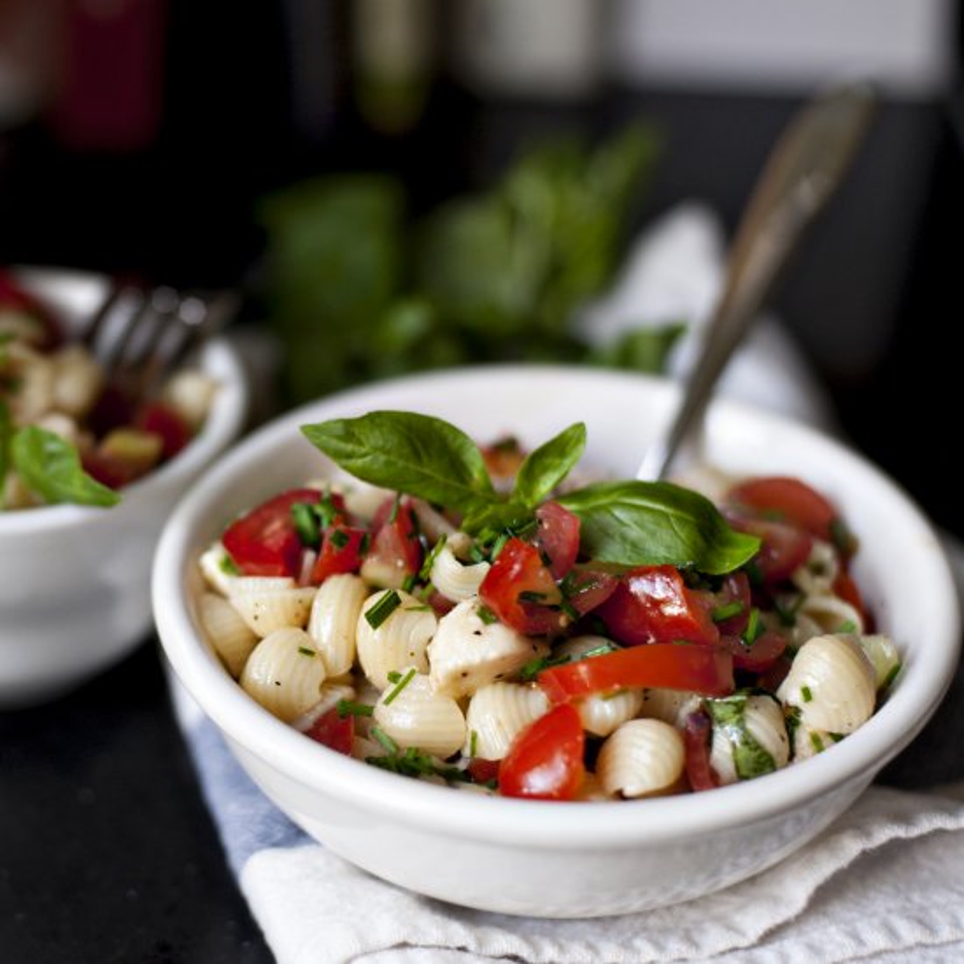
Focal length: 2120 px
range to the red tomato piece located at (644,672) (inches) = 16.0
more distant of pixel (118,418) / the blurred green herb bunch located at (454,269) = blurred green herb bunch located at (454,269)
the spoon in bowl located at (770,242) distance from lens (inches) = 21.3
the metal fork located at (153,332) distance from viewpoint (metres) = 0.534
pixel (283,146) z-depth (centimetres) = 76.9
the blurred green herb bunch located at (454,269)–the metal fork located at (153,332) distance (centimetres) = 15.2
